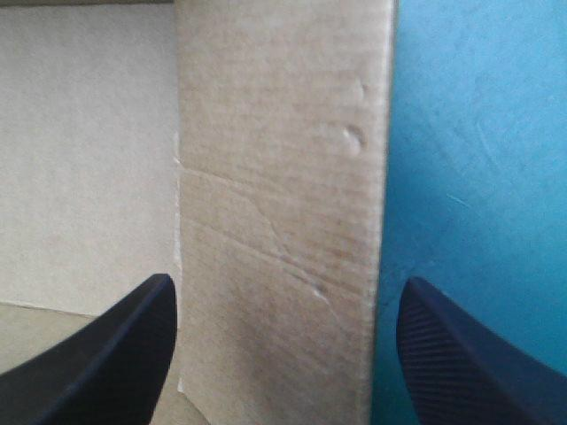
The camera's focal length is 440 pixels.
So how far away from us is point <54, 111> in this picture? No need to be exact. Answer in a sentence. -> Measured from the camera, point <54, 111> is 9 in away.
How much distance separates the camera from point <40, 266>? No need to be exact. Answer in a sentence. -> Point <40, 266> appears at a camera distance of 10 in.
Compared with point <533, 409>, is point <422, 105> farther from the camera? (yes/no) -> yes
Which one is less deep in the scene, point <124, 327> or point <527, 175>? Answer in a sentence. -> In the comparison between point <124, 327> and point <527, 175>, the closer to the camera is point <124, 327>.
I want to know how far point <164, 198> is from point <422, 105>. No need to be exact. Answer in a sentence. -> As the crow flies, point <164, 198> to point <422, 105> is 5 in.
